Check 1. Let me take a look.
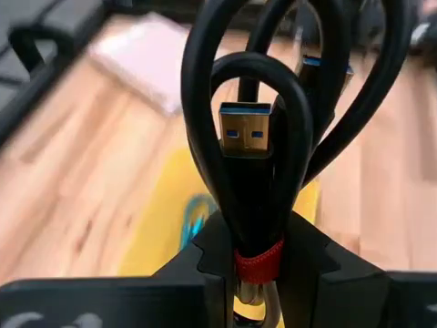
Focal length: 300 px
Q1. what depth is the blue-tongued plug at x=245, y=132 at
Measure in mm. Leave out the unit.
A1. 80

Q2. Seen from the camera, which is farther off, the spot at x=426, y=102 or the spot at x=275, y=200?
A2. spot at x=426, y=102

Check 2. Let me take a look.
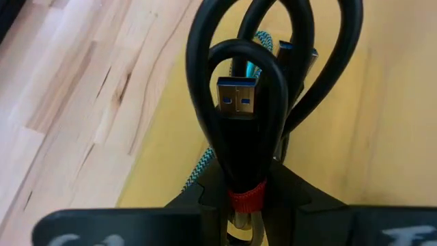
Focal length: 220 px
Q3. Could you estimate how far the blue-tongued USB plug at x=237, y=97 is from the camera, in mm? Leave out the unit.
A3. 80

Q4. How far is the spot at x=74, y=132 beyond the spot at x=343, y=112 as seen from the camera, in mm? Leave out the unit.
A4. 26

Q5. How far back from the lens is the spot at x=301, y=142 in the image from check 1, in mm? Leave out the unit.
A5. 74

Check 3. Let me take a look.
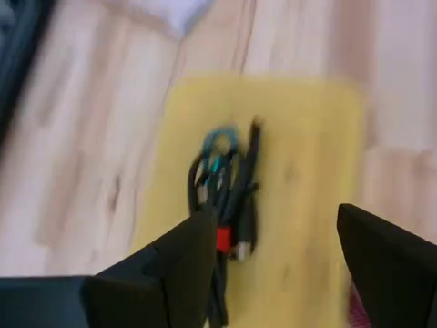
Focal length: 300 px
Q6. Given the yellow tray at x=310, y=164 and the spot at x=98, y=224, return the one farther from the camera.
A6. spot at x=98, y=224

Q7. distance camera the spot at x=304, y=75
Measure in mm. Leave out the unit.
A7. 249

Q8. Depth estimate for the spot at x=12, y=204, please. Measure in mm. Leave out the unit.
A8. 305

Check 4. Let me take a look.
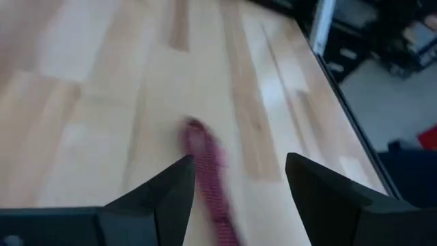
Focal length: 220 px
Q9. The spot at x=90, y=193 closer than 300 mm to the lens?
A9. yes

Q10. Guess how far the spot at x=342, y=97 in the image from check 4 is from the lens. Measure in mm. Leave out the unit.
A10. 347

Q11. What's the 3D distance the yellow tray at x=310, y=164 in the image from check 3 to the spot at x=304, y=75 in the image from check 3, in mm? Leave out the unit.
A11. 80

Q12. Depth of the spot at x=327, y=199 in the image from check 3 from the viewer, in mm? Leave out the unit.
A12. 218

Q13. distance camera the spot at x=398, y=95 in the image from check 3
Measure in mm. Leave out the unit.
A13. 221

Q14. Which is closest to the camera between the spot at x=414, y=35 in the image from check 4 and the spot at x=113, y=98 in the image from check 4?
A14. spot at x=113, y=98 in the image from check 4

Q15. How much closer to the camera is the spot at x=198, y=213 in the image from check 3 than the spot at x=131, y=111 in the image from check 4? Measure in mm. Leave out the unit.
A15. 87

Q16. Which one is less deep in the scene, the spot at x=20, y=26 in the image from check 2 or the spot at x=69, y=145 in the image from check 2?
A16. spot at x=69, y=145 in the image from check 2

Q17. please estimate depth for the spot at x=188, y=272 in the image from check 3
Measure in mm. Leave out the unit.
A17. 74

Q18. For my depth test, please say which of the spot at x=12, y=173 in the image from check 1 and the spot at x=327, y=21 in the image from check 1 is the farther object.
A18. spot at x=12, y=173 in the image from check 1

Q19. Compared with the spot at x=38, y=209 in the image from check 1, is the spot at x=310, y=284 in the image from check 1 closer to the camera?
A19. yes

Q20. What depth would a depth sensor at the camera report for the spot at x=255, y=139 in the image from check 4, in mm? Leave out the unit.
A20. 220

